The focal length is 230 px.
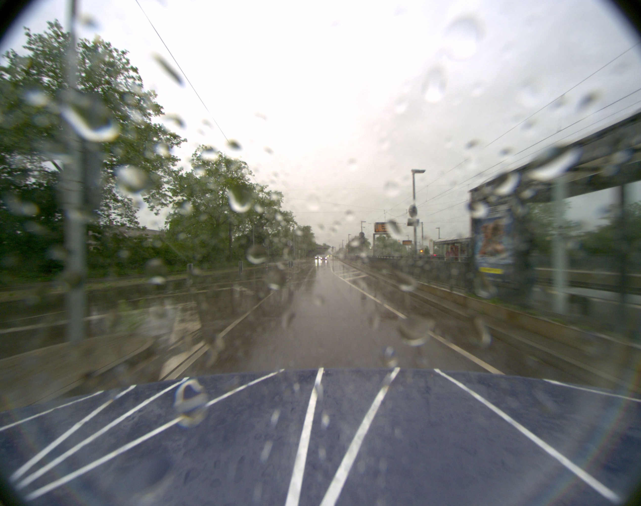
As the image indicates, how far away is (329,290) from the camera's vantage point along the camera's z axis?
1014cm

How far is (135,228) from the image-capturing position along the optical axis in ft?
67.2

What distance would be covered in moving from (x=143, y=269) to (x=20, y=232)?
24.7ft

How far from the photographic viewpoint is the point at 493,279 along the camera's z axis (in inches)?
186

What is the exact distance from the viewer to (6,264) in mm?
13032

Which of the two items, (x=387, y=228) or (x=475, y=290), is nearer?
(x=475, y=290)

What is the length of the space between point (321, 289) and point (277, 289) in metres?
2.37

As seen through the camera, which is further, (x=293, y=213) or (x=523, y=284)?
(x=293, y=213)

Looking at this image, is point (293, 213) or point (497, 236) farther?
point (293, 213)

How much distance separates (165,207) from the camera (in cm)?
1833

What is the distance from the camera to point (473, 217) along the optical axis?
5.33 m

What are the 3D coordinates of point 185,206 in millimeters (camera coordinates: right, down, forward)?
(-16520, -5969, 27215)

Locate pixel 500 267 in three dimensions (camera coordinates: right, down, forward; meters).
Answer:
(3.60, 0.24, 4.53)

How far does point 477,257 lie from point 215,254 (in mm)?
29404

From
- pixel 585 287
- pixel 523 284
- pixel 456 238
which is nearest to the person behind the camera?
pixel 523 284

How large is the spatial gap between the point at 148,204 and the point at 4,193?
714cm

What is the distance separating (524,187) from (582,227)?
39890 mm

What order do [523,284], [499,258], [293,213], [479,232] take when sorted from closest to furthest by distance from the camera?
[523,284]
[499,258]
[479,232]
[293,213]

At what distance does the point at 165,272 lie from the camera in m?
21.5

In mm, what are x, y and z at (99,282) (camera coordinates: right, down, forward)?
(-14798, 1755, 14958)

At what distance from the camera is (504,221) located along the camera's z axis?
445 cm

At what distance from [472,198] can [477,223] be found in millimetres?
668

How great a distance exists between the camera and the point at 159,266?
860 inches
